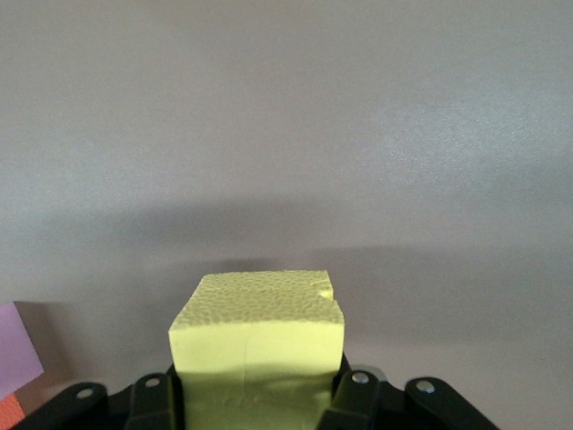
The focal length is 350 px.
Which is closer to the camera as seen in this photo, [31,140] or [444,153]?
[444,153]

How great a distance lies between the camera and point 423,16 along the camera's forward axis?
0.752ft

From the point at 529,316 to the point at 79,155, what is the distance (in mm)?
342

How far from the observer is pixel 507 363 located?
243mm

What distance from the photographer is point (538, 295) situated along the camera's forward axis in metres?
0.24

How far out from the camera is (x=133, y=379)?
273mm

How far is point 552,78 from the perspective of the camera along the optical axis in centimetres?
22.4

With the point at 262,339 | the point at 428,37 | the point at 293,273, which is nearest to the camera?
the point at 262,339

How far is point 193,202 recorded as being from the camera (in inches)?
10.07

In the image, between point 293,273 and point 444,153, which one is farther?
point 444,153

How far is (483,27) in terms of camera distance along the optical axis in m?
0.23

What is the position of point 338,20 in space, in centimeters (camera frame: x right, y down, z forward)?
(3.5, -13.1, 23.5)

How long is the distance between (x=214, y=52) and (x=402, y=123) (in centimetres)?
13.9

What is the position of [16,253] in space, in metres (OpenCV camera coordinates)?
(-0.211, 0.030, 0.274)

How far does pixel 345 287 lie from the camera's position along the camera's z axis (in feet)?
0.82

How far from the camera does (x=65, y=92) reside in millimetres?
259

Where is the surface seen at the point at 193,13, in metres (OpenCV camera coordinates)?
(-0.065, -0.141, 0.244)

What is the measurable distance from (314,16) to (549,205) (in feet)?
0.66

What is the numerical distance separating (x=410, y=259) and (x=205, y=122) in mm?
174

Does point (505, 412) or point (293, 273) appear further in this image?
point (505, 412)

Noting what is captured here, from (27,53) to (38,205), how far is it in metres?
0.11

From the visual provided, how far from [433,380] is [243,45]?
0.23m

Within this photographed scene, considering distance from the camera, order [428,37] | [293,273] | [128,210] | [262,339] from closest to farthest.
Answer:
[262,339]
[293,273]
[428,37]
[128,210]
